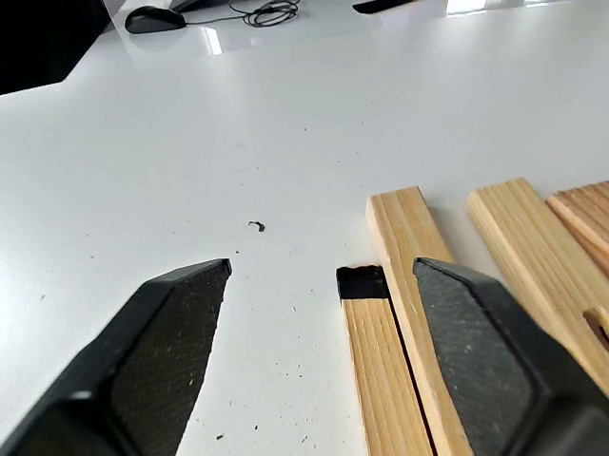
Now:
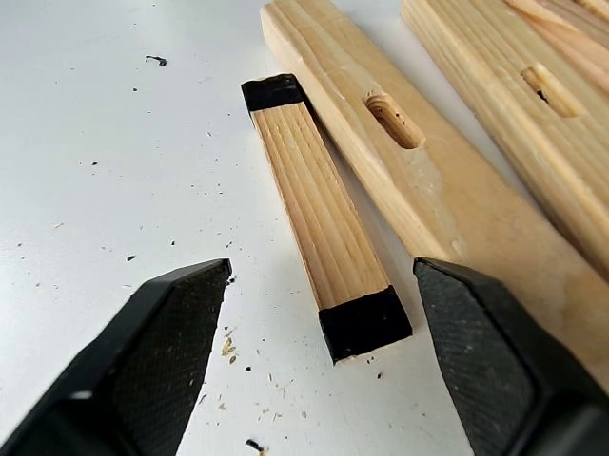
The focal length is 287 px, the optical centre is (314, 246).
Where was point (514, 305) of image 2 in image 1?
on the gripper
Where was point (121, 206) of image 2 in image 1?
[214, 374]
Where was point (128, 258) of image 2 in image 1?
[217, 437]
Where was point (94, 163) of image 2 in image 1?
hidden
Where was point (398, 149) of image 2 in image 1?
hidden
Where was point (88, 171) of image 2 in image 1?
hidden
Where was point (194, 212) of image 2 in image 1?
[276, 393]
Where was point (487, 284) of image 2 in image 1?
on the gripper
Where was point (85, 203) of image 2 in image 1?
hidden
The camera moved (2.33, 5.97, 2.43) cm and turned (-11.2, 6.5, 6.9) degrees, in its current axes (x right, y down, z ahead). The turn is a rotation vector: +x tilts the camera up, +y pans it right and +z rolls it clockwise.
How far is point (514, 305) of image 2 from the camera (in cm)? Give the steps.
In image 1: it moves with the camera, so can't triangulate
Depth: about 6.2 cm
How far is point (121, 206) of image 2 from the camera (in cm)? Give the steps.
In image 1: (214, 374)
Lens distortion: small
Without the rotation = (214, 374) rotated by (11.2, -6.5, -6.9) degrees = (197, 328)
Parallax in y = 328 - 206 = 122 px
Pixels from centre = 328 - 246 = 82 px
Depth = (focal length * move down - pixels from centre * move ahead) / parallax = (287 * 5.97 - 82 * 2.43) / 122 = (1713.39 - 199.26) / 122 = 1514.13 / 122 = 12.4 cm
